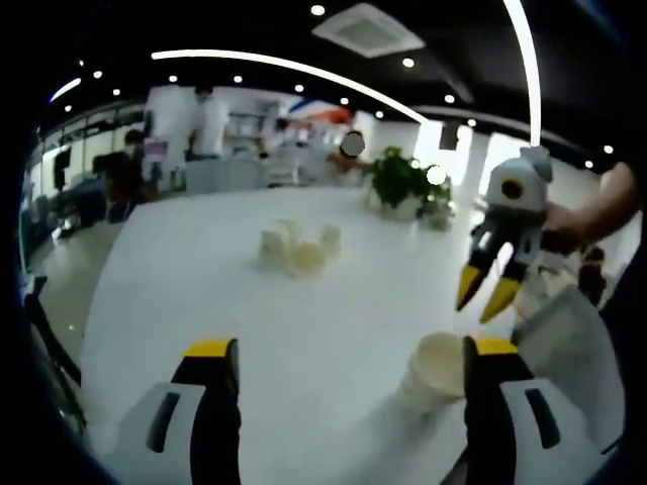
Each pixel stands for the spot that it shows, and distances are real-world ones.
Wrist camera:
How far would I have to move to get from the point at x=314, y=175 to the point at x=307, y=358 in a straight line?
Straight line: 226 cm.
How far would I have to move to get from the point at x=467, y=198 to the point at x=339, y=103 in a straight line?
Straight line: 438 cm.
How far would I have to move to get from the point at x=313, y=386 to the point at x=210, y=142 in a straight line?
Straight line: 244 cm.
